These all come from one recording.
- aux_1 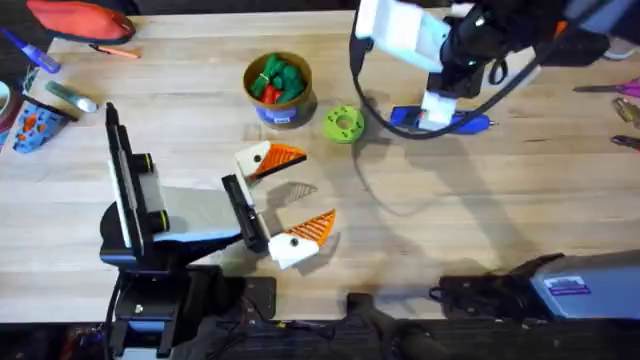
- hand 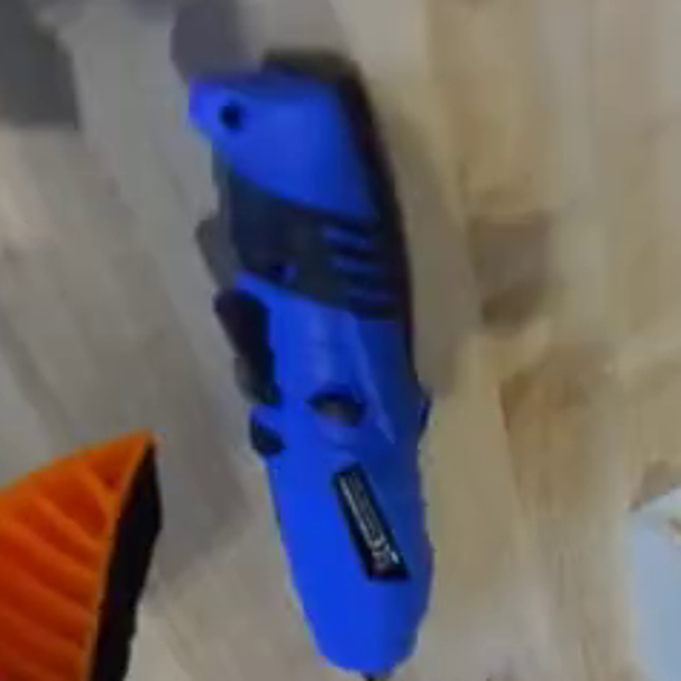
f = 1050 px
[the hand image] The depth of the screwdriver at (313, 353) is 279 mm.
